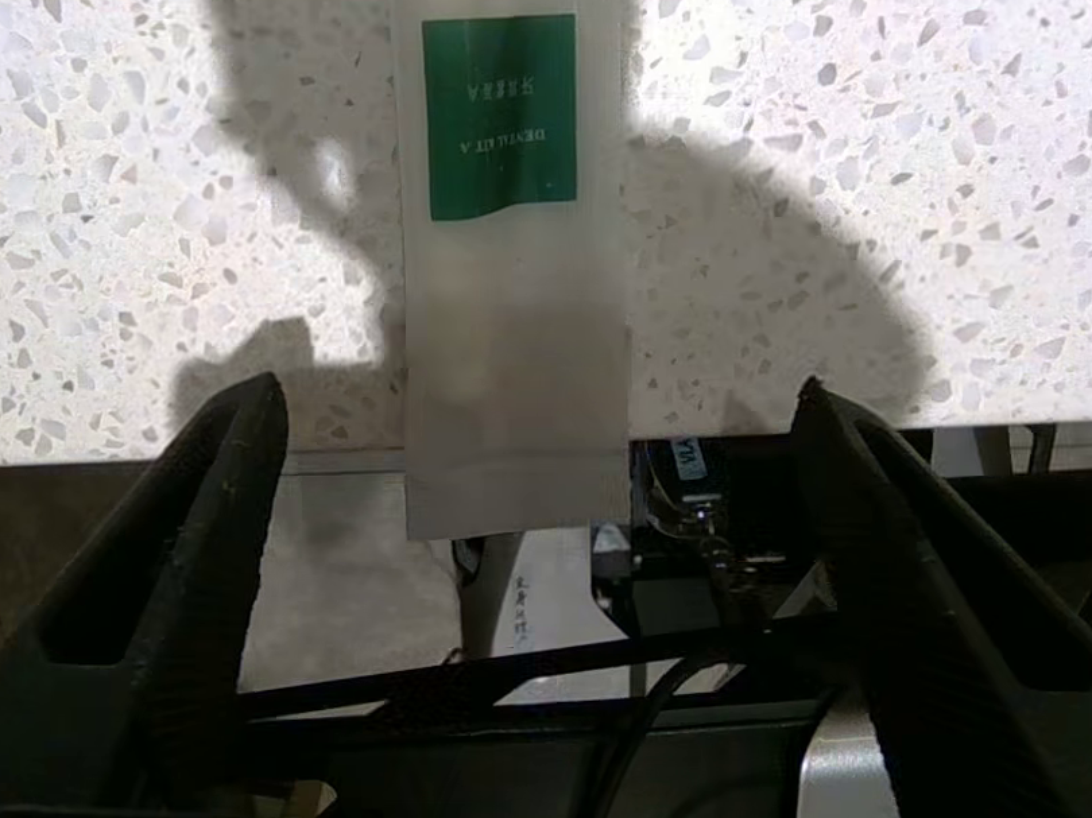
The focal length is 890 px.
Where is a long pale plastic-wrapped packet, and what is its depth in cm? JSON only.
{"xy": [503, 20], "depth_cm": 13.7}
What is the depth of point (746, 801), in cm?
22.4
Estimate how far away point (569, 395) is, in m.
0.161
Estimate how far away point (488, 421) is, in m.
0.163
